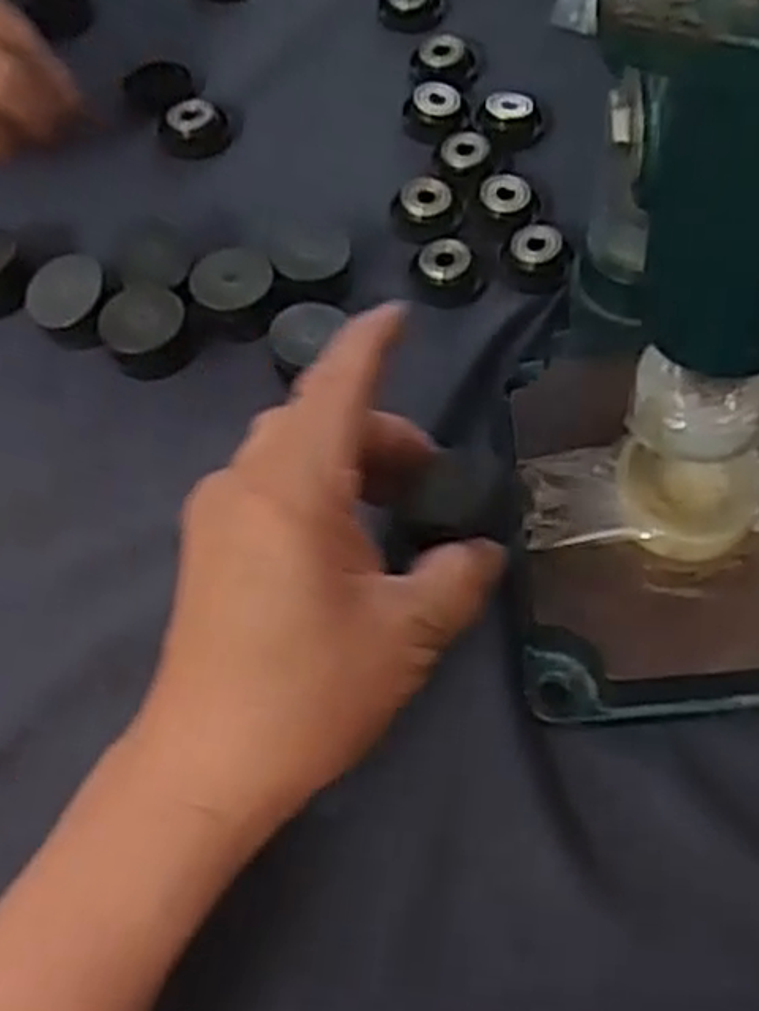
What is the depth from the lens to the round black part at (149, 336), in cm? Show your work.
Edges: (144, 281), (144, 380)
True span across the view ~ 3.9 cm
Span in the image = 380 - 281 = 99 px
Focal length ~ 1100 px
Depth = focal length * true span / span in the image = 1100 * 3.9 / 99 = 43.3 cm
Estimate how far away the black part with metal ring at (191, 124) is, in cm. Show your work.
Edges: (158, 128), (232, 127)
True span across the view ~ 3.4 cm
Span in the image = sqrt((232 - 158)**2 + (128 - 127)**2) = 74 px
Depth = focal length * true span / span in the image = 1100 * 3.4 / 74 = 50.5 cm
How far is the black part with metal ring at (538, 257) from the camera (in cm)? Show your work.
Edges: (534, 222), (534, 292)
True span across the view ~ 2.9 cm
Span in the image = 292 - 222 = 70 px
Depth = focal length * true span / span in the image = 1100 * 2.9 / 70 = 45.6 cm
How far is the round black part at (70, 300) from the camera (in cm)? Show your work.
Edges: (70, 253), (70, 348)
True span across the view ~ 3.8 cm
Span in the image = 348 - 253 = 95 px
Depth = focal length * true span / span in the image = 1100 * 3.8 / 95 = 44.0 cm
